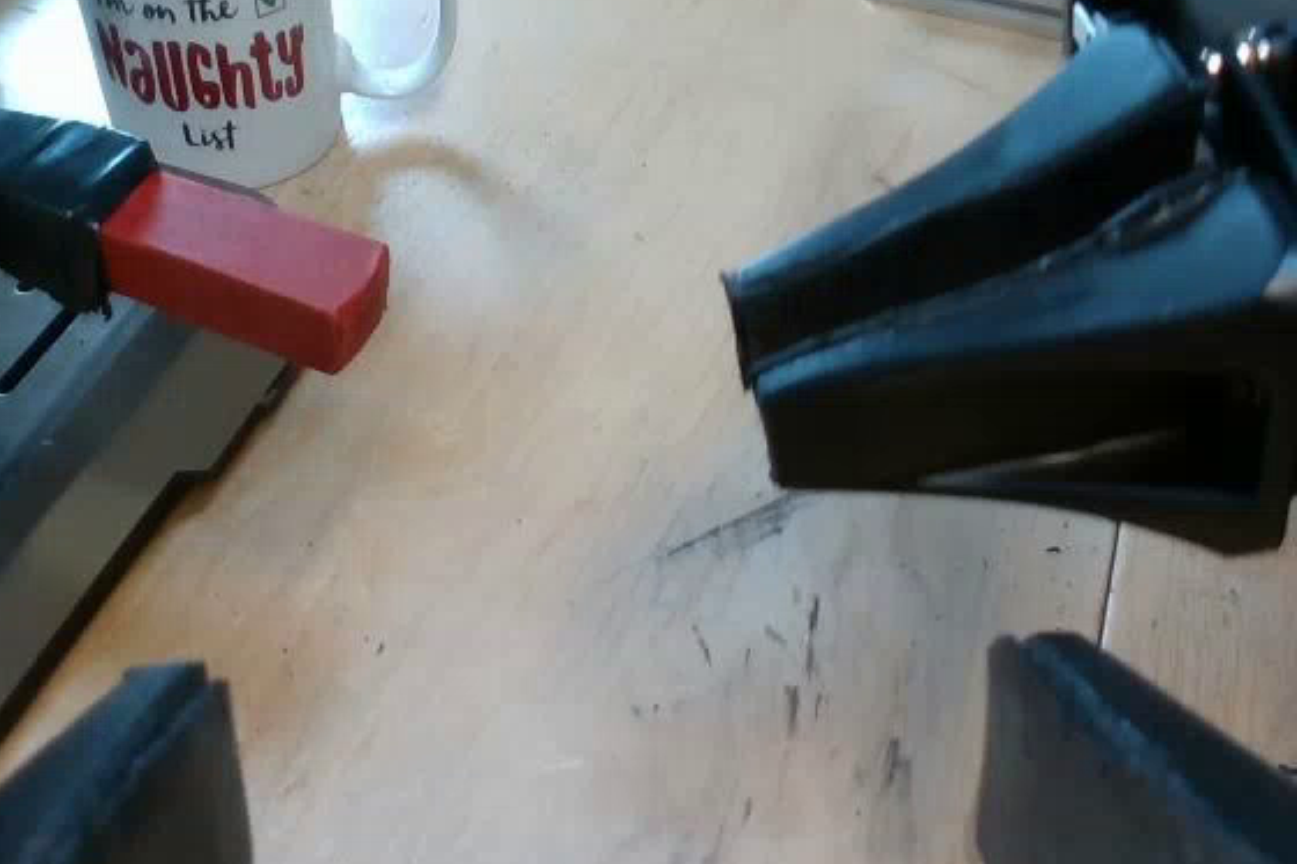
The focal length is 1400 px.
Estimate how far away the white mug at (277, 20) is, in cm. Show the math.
Physical size ~ 12.1 cm
Opposite edges: (84, 20), (455, 20)
Apparent size = 455 - 84 = 371 px
Distance = focal length * physical size / apparent size = 1400 * 12.1 / 371 = 45.7 cm
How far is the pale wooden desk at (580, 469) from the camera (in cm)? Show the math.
Physical size ~ 23.9 cm
Opposite edges: (292, 393), (1098, 608)
Apparent size = sqrt((1098 - 292)**2 + (608 - 393)**2) = 834 px
Distance = focal length * physical size / apparent size = 1400 * 23.9 / 834 = 40.1 cm
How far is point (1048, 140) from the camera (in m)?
0.208
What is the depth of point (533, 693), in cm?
36.0
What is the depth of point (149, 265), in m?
0.244
